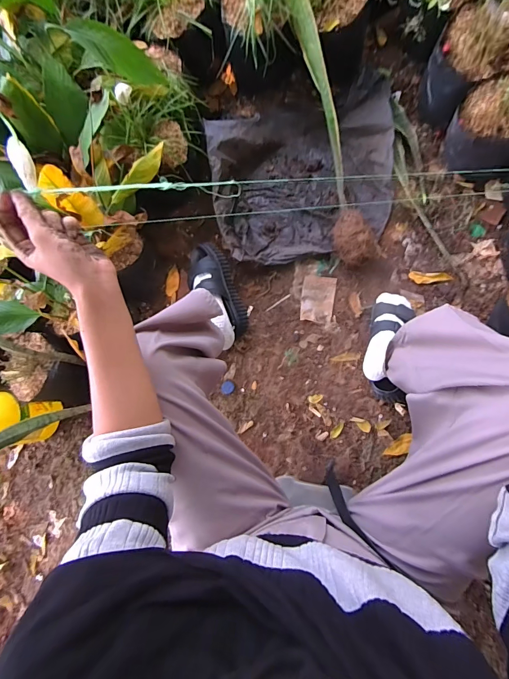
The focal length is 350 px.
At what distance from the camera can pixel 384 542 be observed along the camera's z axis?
445mm

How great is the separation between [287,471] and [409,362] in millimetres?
353

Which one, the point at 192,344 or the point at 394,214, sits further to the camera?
the point at 394,214

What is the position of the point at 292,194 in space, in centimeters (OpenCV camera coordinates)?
(9.3, -35.7, 85.9)

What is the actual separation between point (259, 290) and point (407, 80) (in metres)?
0.58

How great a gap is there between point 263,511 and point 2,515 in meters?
0.86

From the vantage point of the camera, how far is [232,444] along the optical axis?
48.6 centimetres

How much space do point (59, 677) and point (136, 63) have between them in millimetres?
841

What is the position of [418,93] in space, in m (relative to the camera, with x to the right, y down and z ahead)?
(0.375, -0.562, 0.795)

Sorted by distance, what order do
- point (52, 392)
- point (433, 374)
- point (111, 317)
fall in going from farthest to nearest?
point (52, 392) → point (433, 374) → point (111, 317)

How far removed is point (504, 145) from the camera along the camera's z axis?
0.66m

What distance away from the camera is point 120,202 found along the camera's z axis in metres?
0.71

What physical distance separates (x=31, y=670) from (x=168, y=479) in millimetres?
192

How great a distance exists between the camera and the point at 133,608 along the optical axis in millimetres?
224

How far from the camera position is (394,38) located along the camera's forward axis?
0.80m

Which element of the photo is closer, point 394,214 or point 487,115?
point 487,115

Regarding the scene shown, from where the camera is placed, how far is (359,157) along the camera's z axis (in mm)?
831

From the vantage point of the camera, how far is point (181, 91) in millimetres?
732

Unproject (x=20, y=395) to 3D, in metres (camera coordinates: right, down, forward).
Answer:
(-0.521, 0.125, 0.773)

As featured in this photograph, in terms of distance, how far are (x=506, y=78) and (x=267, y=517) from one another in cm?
87.2

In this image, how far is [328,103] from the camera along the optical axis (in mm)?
742

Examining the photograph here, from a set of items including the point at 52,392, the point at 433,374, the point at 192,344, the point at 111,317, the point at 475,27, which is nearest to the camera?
the point at 111,317

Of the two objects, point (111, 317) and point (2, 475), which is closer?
point (111, 317)
